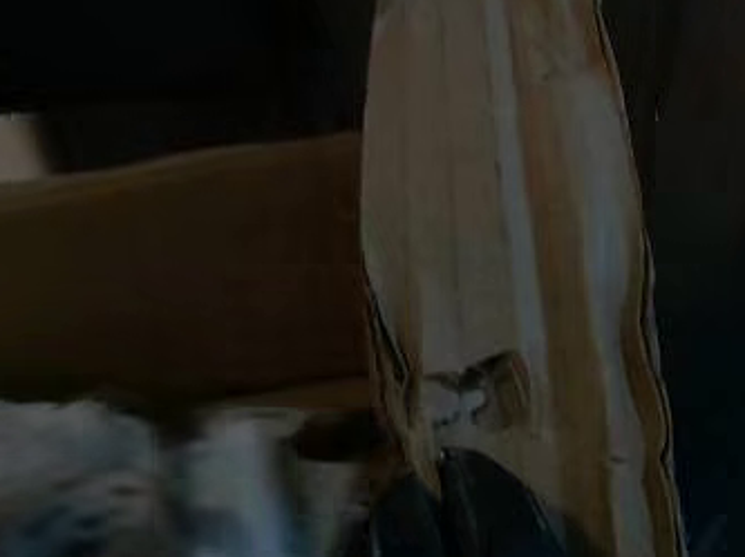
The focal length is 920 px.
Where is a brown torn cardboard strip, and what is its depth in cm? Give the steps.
Location: (500, 209)
Edge pixels: (380, 398), (657, 358)
Size in pixels = sqrt((657 - 380)^2 + (398 - 358)^2) = 280 px
Actual size ≈ 3.9 cm
Depth = focal length * actual size / size in pixels = 920 * 3.9 / 280 = 12.8 cm
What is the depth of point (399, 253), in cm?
13.7
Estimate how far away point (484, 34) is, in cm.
15.2
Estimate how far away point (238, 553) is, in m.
0.39
